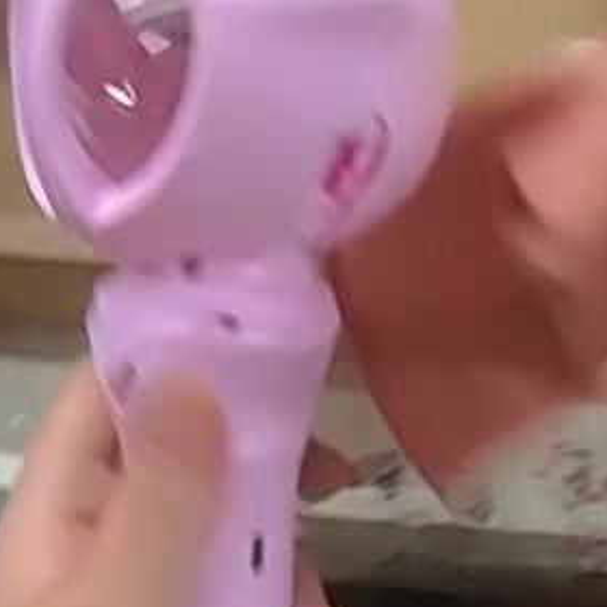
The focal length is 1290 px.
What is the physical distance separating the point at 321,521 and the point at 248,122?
189 millimetres

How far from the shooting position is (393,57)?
9.45 inches

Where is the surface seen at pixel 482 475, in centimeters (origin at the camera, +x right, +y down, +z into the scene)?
(5.5, 5.3, 39.6)

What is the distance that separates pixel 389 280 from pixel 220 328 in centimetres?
10.1

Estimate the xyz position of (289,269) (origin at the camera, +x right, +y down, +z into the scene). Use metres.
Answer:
(-0.003, -0.007, 0.273)

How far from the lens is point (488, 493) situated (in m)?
0.396

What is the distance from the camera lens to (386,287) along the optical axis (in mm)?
352

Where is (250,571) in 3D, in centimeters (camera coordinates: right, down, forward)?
(-1.1, 5.7, 27.4)

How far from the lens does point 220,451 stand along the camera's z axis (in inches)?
10.08

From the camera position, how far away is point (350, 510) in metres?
0.396

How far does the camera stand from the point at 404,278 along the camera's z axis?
1.152 ft

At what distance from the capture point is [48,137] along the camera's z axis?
9.86 inches

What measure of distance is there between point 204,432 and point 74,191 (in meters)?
0.054

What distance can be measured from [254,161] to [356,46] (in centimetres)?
2.8

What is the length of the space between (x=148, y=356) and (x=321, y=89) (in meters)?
0.065

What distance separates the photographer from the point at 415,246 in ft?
1.139

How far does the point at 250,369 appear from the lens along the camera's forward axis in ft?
0.868
